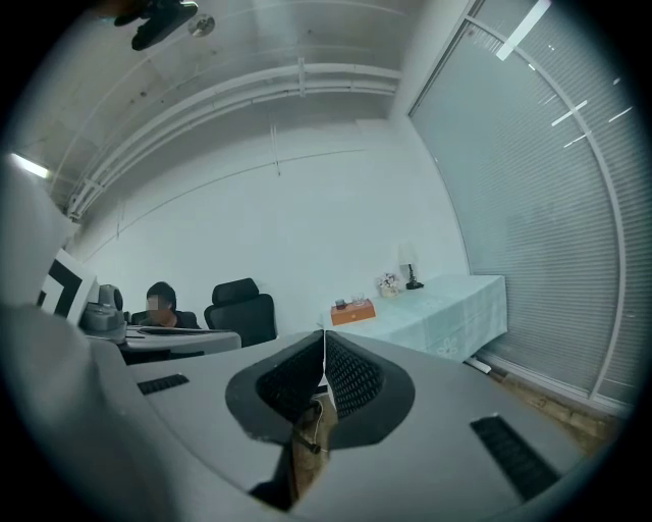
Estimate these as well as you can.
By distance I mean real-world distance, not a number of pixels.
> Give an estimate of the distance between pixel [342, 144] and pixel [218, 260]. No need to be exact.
5ft
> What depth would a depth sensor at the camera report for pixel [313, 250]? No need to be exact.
4ft
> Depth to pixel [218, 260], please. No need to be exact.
4ft
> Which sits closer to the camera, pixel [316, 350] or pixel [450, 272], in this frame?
Pixel [316, 350]
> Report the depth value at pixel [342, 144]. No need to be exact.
4ft
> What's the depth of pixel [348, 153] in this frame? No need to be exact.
4ft
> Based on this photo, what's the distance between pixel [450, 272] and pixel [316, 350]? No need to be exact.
5ft
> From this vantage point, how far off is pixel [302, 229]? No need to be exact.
4ft
